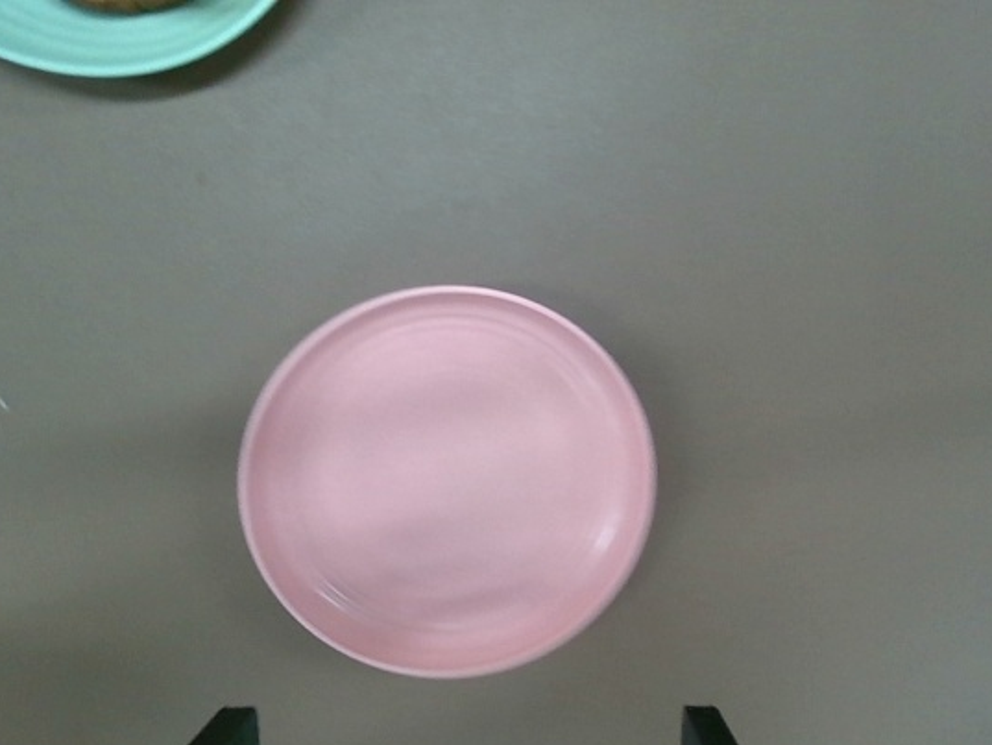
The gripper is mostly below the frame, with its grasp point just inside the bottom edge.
Query: How far should I advance the hand so its fingertips are level with the pink plate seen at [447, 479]? A rough figure will do.
Result: 21 cm along the approach axis.
Query: How far does the arm still need to advance before the fingertips are even with the green bowl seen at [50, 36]? A rough figure will do.
Result: Close to 13 cm.
Query: what's the side-to-side gap from the fingers to the green bowl
A rough figure will do.
Result: About 17 cm to the left, I think.
Query: left or right for the pink plate
Result: Left for the pink plate.
